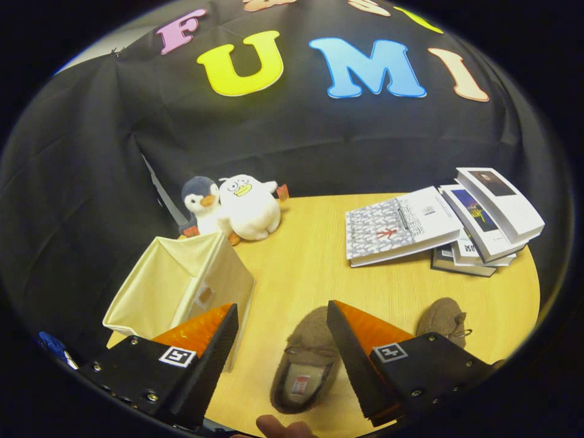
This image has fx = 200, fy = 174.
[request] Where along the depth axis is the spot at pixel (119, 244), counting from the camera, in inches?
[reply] 27.0
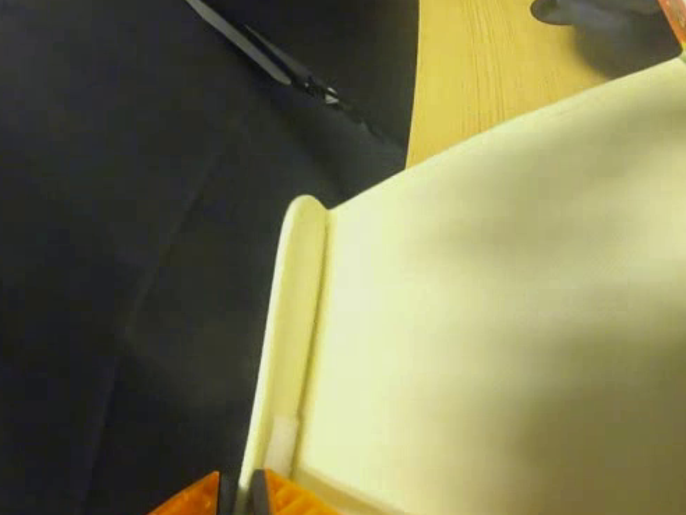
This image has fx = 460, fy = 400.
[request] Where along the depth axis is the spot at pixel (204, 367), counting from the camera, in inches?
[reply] 24.6
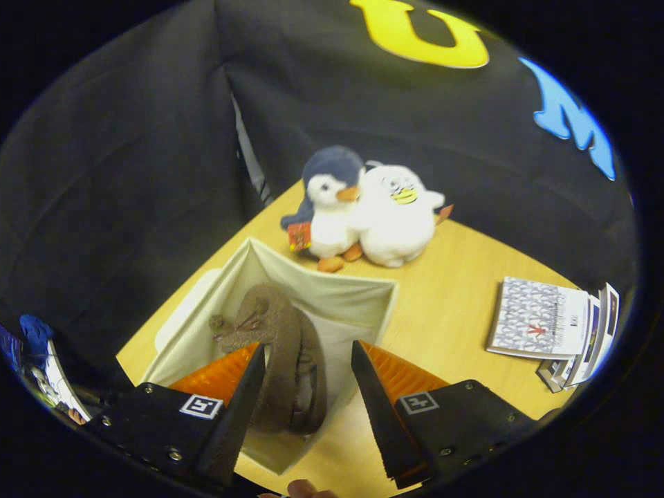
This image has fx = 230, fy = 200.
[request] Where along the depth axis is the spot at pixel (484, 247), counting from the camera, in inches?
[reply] 18.4
